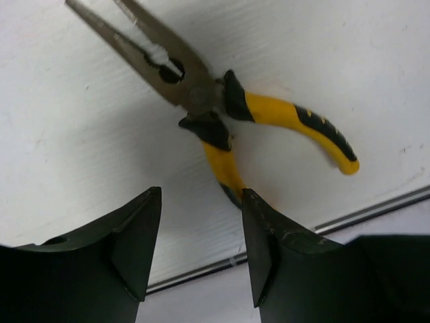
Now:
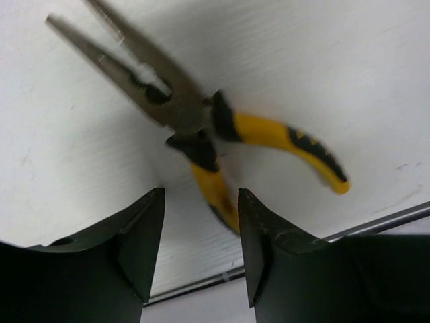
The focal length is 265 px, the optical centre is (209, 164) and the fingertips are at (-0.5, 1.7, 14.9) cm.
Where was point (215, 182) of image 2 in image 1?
[227, 163]
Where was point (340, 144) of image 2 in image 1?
[347, 125]
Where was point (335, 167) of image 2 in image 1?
[344, 147]
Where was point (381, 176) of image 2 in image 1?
[386, 158]
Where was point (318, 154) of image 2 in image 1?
[326, 133]
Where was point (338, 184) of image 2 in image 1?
[346, 163]
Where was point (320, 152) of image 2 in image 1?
[329, 131]
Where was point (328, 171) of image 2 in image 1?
[337, 151]
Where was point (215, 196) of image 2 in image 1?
[226, 176]
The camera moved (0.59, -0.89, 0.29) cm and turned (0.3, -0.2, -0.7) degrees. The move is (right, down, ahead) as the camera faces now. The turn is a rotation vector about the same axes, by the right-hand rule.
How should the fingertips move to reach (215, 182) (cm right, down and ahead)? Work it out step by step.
Same point in image 1: (227, 163)
Lens distortion: small
With the camera's turn undone = (227, 163) rotated by (-0.3, 0.2, 0.7) degrees = (228, 165)
Disparity in y = 165 - 182 = -17 px
Pixels from centre = 165 - 164 = 1 px
Depth = (focal length * move down - pixels from centre * move ahead) / disparity = (265 * (-0.89) - 1 * 0.29) / (-17) = (-235.85 - 0.29) / (-17) = -236.14 / (-17) = 13.9 cm
Right of the camera = (x - centre x) * depth / focal length = (215 - 209) * 13.9 / 265 = 0.3 cm
Down from the camera = (y - centre y) * depth / focal length = (182 - 164) * 13.9 / 265 = 0.9 cm
Offset = (right, down, depth) - fingertips = (0.3, 0.9, 13.9) - (-0.5, 1.7, 14.9) = (0.8, -0.8, -1.0) cm
If I closed now, would that point be between the fingertips? maybe
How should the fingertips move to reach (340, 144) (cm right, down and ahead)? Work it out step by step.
Same point in image 1: (347, 125)
Lens distortion: small
With the camera's turn undone = (347, 125) rotated by (-0.3, 0.2, 0.7) degrees = (349, 128)
Disparity in y = 128 - 144 = -16 px
Pixels from centre = 128 - 164 = -36 px
Depth = (focal length * move down - pixels from centre * move ahead) / disparity = (265 * (-0.89) - (-36) * 0.29) / (-16) = (-235.85 - (-10.44)) / (-16) = -225.41 / (-16) = 14.1 cm
Right of the camera = (x - centre x) * depth / focal length = (340 - 209) * 14.1 / 265 = 7.0 cm
Down from the camera = (y - centre y) * depth / focal length = (144 - 164) * 14.1 / 265 = -1.1 cm
Offset = (right, down, depth) - fingertips = (7.0, -1.1, 14.1) - (-0.5, 1.7, 14.9) = (7.5, -2.8, -0.8) cm
If I closed now, would that point be between the fingertips? no
